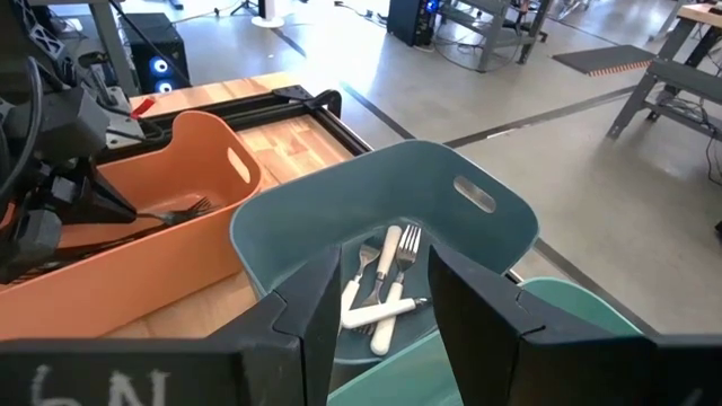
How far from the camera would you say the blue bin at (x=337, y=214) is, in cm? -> Somewhere near 43.4 centimetres.
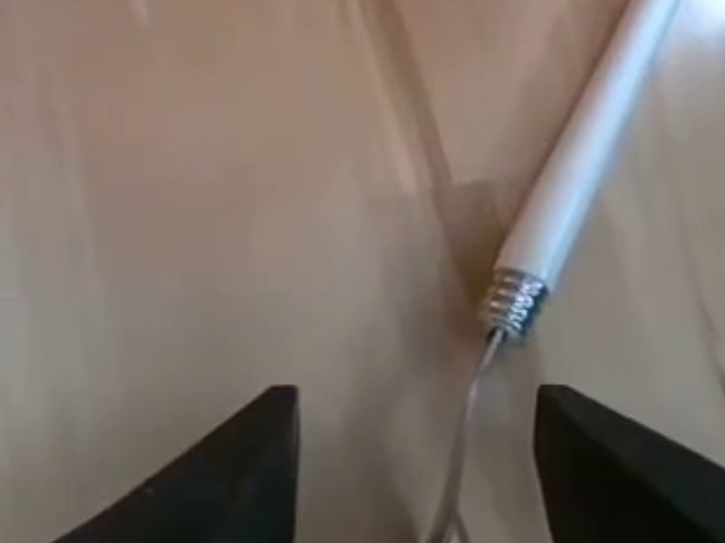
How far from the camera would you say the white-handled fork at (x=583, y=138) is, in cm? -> Somewhere near 12.8 centimetres.
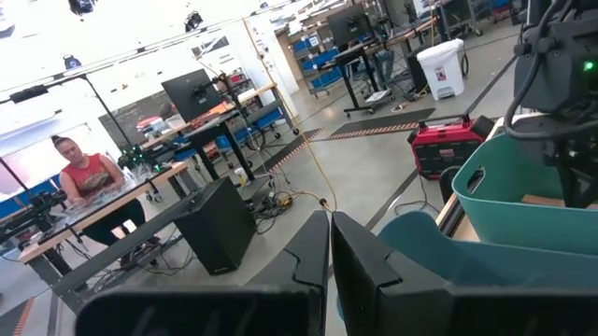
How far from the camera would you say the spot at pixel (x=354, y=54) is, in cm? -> Somewhere near 439.2 centimetres.
